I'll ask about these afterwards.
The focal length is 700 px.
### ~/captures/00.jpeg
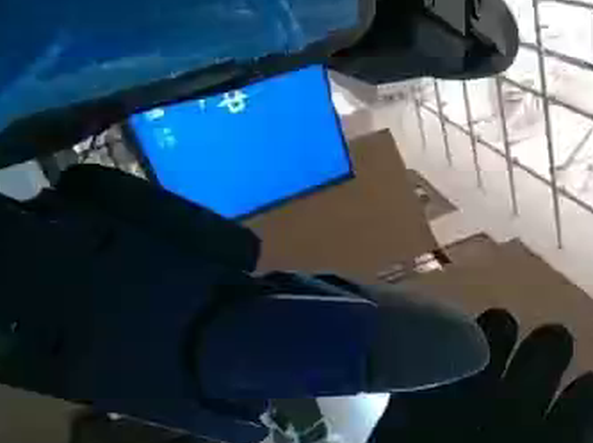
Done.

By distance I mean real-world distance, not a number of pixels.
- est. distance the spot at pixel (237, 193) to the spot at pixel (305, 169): 0.14 meters.
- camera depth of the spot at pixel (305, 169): 1.37 meters.
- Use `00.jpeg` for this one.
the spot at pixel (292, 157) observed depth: 1.35 meters.
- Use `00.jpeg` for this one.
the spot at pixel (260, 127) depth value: 1.32 meters.
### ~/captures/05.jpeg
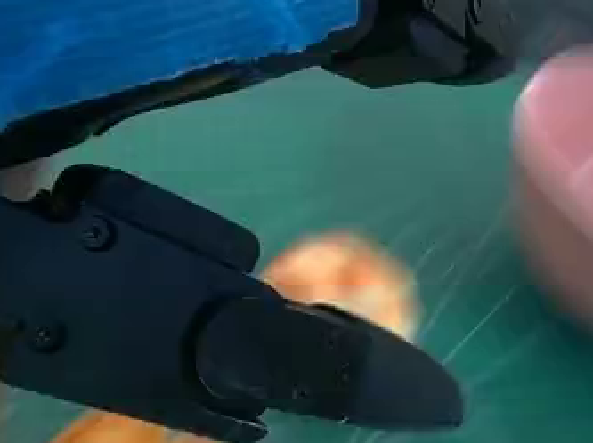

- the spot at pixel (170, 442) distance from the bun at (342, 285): 0.12 meters.
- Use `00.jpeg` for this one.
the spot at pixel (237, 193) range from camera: 1.36 meters.
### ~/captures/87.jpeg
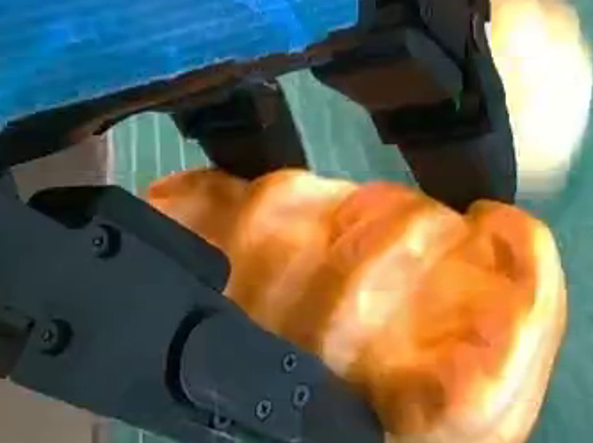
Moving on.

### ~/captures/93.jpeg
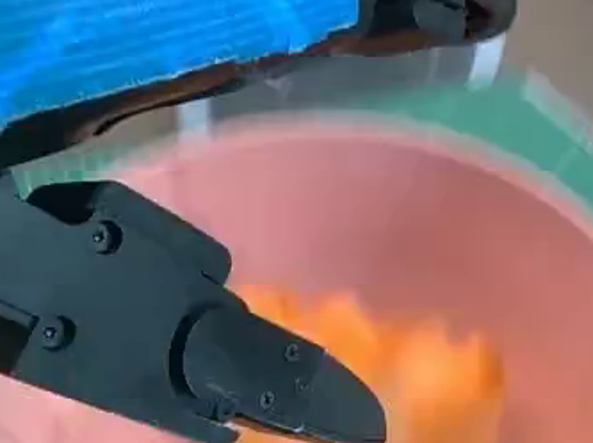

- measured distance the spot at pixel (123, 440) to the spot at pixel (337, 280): 0.10 meters.
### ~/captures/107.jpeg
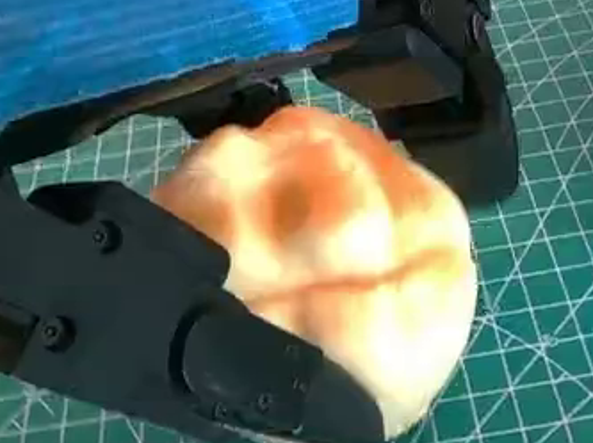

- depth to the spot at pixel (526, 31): 0.22 meters.
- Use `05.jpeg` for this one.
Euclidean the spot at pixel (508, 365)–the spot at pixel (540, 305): 0.05 meters.
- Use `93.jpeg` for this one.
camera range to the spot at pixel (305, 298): 0.27 meters.
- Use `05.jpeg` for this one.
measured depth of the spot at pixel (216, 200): 0.42 meters.
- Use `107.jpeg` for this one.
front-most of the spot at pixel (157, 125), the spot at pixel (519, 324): The spot at pixel (519, 324).
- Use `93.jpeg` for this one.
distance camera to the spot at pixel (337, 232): 0.27 meters.
